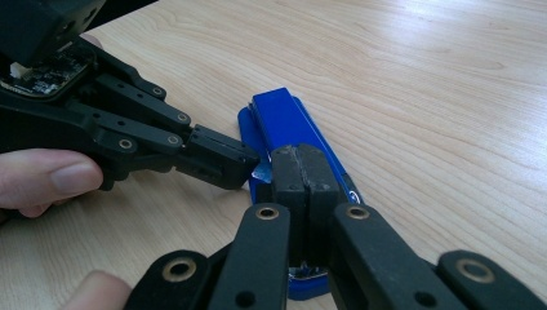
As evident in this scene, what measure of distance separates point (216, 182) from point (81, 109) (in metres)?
0.07

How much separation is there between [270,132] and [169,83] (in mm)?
148

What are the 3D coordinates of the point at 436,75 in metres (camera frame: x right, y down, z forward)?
(0.131, -0.063, 0.224)

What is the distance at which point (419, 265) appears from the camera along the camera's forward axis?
0.177ft

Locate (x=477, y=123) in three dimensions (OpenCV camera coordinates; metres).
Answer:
(0.137, -0.021, 0.186)

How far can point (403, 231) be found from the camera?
144mm

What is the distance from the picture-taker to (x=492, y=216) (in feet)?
0.47

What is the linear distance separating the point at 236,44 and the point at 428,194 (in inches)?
9.15

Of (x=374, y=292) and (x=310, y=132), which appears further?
(x=310, y=132)

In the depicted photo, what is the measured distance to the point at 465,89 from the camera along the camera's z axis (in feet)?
0.68

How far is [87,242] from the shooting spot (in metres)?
0.16

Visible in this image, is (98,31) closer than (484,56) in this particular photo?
No

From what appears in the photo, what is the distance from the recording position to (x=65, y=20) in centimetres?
9.6

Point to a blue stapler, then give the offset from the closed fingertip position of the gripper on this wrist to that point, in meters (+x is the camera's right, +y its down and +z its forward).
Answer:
(280, 119), offset (-0.004, -0.028, 0.056)

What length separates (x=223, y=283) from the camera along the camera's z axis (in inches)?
1.99

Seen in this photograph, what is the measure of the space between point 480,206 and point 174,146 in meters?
0.16

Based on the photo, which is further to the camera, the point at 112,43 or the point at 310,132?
the point at 112,43

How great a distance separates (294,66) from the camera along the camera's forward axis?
0.26 meters
